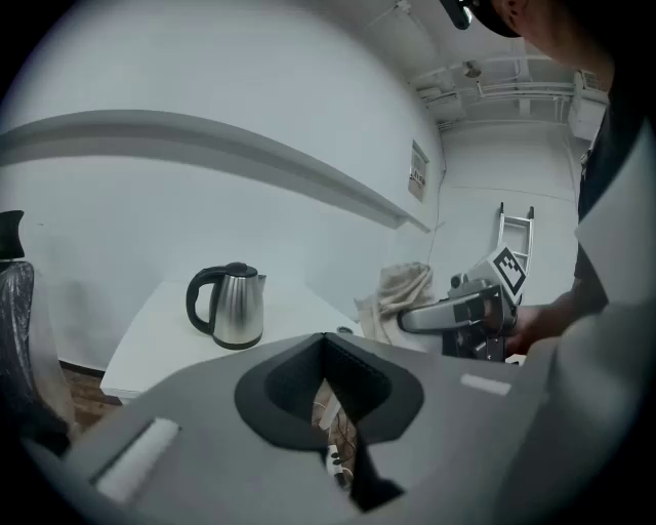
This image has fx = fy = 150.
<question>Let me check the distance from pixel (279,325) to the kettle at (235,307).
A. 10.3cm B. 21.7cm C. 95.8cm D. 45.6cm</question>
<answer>B</answer>
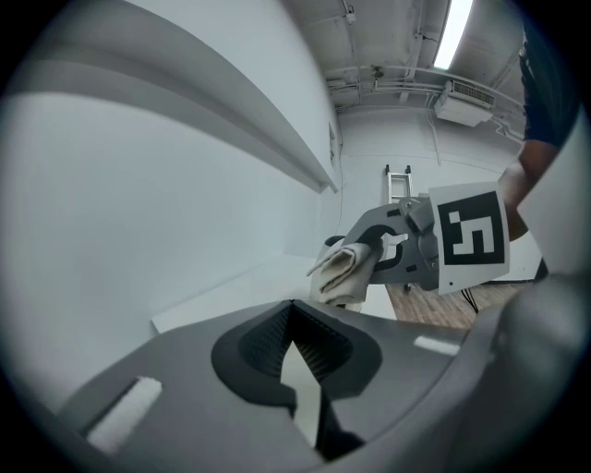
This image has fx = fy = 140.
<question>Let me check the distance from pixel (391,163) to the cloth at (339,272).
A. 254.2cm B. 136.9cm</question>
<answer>A</answer>
